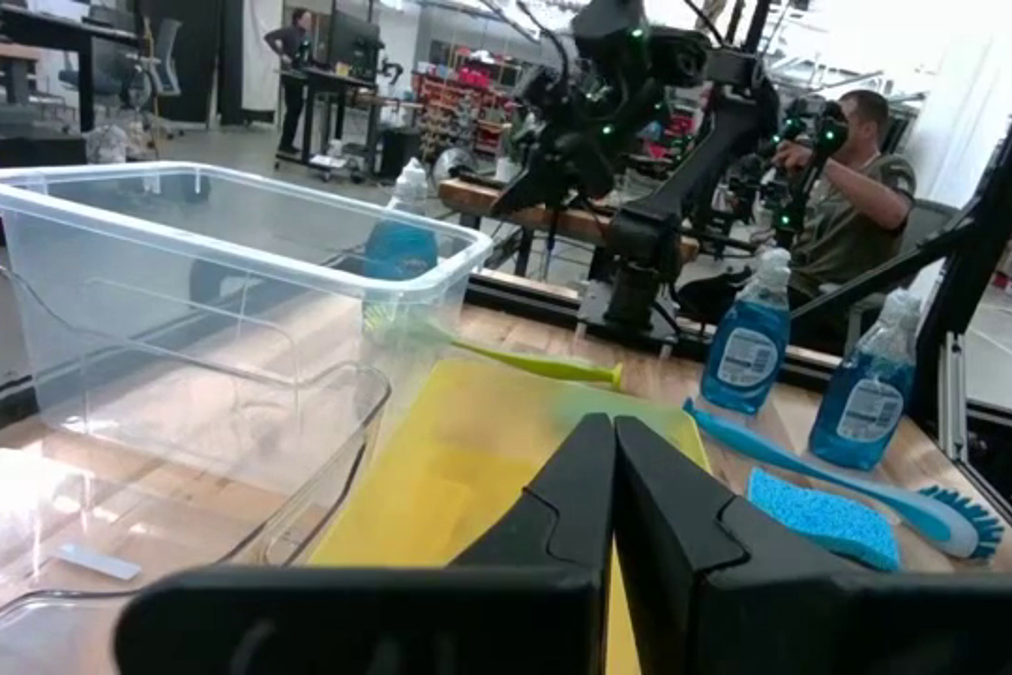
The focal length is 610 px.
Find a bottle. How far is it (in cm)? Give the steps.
Location: (866, 396)
Edge pixels: (840, 365), (908, 393)
Size in the image = sqrt((908 - 840)^2 + (393 - 365)^2) = 74 px
Physical size: about 6.4 cm
Distance = focal length * physical size / size in the image = 610 * 6.4 / 74 = 52.8 cm
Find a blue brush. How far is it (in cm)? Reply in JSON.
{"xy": [954, 522], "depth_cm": 46.5}
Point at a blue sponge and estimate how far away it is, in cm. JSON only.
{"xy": [825, 516], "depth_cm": 44.3}
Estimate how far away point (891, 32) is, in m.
3.77
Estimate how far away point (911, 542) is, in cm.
47.4
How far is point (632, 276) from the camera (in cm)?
76.2
